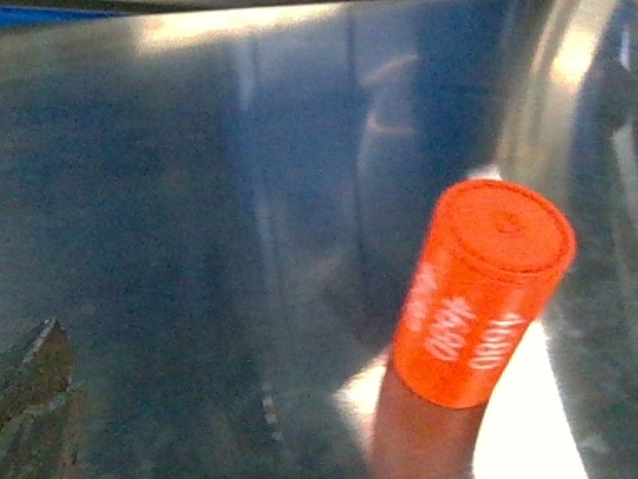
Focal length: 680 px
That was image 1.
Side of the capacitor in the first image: right.
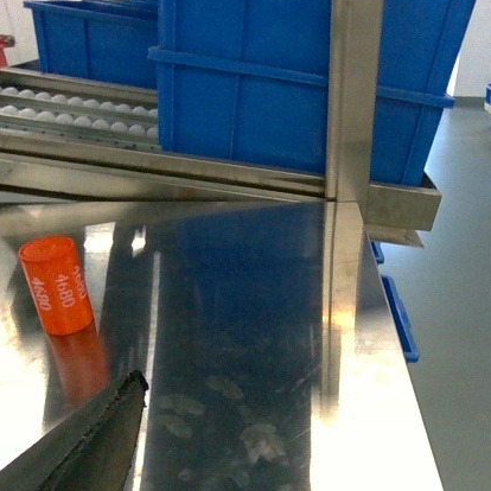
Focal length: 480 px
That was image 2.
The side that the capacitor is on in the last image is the left.
